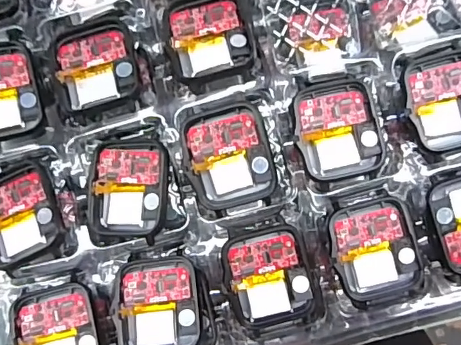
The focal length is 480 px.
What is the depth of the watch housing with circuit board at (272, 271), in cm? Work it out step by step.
Endpoints: (253, 233), (283, 323)
Real span ≈ 4.2 cm
Span in pixels = sqrt((283 - 253)^2 + (323 - 233)^2) = 95 px
Depth = focal length * real span / span in pixels = 480 * 4.2 / 95 = 21.2 cm
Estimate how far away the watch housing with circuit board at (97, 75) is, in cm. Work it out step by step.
Endpoints: (55, 77), (136, 62)
Real span ≈ 3.8 cm
Span in pixels = sqrt((136 - 55)^2 + (77 - 62)^2) = 82 px
Depth = focal length * real span / span in pixels = 480 * 3.8 / 82 = 22.2 cm
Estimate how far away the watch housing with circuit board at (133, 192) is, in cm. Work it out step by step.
Endpoints: (128, 142), (128, 239)
Real span ≈ 4.3 cm
Span in pixels = 239 - 142 = 97 px
Depth = focal length * real span / span in pixels = 480 * 4.3 / 97 = 21.3 cm
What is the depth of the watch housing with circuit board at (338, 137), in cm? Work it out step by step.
Endpoints: (338, 81), (338, 180)
Real span ≈ 4.5 cm
Span in pixels = 180 - 81 = 99 px
Depth = focal length * real span / span in pixels = 480 * 4.5 / 99 = 21.8 cm
